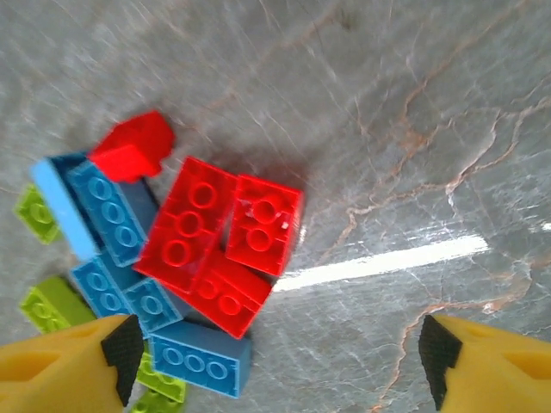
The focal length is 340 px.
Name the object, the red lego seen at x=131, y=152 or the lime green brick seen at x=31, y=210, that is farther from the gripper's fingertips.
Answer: The lime green brick
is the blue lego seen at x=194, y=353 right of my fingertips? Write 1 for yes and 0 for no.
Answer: 0
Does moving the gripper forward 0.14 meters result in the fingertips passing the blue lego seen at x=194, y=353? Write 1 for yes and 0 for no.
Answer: 1
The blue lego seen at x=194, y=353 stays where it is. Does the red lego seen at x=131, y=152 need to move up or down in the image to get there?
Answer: Down
